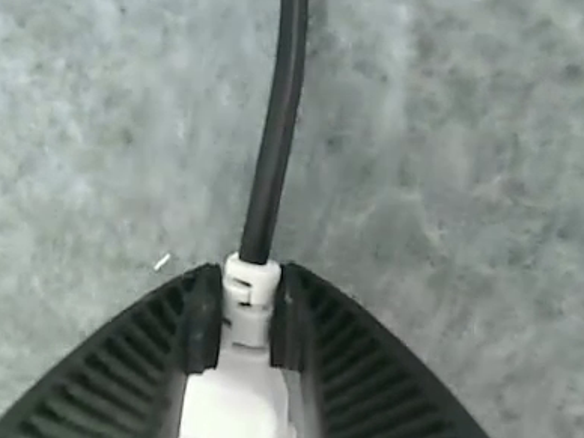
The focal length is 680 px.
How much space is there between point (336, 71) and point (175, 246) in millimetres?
45

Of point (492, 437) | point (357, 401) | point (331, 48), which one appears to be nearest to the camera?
point (357, 401)

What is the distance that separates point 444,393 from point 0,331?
0.294ft

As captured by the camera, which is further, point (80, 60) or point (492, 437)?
point (492, 437)

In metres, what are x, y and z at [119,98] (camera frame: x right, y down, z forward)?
(-0.032, -0.022, 0.124)

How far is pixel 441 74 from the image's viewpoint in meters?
0.12

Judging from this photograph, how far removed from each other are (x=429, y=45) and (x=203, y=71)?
0.04 m

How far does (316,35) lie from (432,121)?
0.03 m

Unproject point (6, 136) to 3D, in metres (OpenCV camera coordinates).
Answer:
(-0.054, -0.016, 0.127)

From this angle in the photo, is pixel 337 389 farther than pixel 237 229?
No

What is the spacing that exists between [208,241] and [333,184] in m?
0.03

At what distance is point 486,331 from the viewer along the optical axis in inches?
5.48

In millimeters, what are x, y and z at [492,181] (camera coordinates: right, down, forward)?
(38, -7, 129)

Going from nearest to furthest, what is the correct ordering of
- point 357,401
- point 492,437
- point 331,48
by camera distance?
point 357,401 → point 331,48 → point 492,437

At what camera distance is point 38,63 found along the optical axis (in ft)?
0.40

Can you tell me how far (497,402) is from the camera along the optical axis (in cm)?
14.5

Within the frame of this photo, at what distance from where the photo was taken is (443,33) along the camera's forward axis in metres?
0.12

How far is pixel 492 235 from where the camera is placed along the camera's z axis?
133 millimetres

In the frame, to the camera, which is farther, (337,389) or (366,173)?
(366,173)

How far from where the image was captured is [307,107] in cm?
12.4

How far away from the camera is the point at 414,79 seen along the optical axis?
122 mm

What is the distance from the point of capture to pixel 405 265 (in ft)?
0.44

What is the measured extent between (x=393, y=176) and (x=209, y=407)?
0.184 feet
